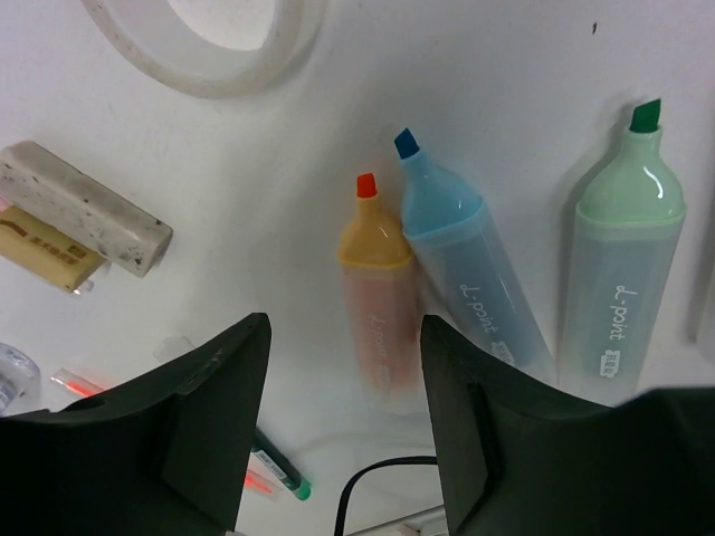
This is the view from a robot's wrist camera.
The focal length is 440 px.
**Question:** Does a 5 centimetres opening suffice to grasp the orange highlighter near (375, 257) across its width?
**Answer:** Yep

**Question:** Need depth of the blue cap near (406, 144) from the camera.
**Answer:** 10.8 centimetres

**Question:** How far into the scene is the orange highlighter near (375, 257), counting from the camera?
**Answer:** 12.7 centimetres

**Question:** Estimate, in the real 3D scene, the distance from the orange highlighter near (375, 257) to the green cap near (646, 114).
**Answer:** 7.2 centimetres

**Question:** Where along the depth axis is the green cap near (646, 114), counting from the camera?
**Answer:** 9.0 centimetres

